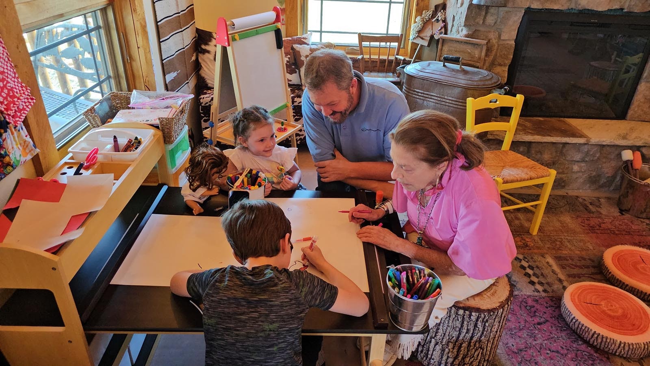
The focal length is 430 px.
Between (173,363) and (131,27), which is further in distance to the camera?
(131,27)

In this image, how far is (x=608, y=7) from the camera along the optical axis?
3197 millimetres

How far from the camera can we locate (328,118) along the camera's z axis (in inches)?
77.4

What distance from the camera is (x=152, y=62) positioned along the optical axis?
2.56 m

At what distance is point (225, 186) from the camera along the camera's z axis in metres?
1.72

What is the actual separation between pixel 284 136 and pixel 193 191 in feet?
4.01

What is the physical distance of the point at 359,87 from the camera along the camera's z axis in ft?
6.23

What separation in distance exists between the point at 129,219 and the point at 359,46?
314 centimetres

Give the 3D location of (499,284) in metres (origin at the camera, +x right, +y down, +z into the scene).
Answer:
(0.70, 0.41, 1.72)

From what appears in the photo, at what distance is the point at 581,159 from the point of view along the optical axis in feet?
11.1

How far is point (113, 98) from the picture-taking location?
2.02 m

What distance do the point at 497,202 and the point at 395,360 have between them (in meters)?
0.83

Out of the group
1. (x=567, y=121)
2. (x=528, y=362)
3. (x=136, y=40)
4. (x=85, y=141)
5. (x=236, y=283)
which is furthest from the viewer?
(x=567, y=121)

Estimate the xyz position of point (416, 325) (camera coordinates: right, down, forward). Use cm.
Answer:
(24, 38, 114)

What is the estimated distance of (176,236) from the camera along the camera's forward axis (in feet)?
4.82

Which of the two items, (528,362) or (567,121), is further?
(567,121)

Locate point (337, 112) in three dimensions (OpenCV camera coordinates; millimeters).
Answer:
(55, -303, 1843)

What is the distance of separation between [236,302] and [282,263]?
0.54 feet

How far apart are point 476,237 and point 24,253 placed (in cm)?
123

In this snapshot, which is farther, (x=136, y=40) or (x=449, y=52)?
(x=449, y=52)

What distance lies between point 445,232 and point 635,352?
1214 millimetres

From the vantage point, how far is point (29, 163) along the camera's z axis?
1.36 metres

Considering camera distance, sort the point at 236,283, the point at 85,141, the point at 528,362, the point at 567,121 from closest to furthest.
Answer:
the point at 236,283 < the point at 85,141 < the point at 528,362 < the point at 567,121
